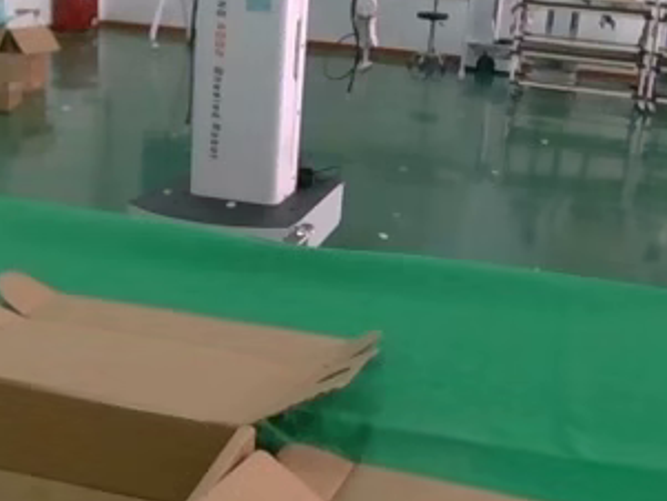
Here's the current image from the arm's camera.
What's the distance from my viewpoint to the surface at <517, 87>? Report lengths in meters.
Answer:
Approximately 6.14 metres
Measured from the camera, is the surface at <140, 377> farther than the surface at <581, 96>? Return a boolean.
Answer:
False
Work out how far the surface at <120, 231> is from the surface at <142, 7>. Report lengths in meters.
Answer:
Approximately 6.77 metres
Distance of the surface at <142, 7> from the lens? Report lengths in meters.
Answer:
Approximately 7.19 metres
